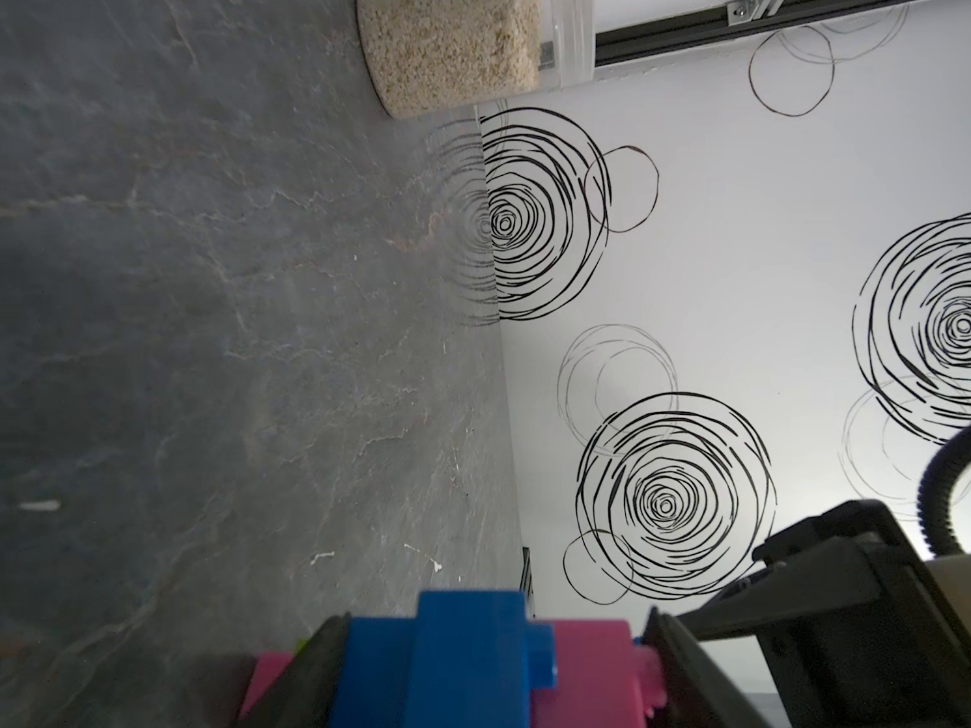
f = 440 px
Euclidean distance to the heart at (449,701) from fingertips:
3.3 cm
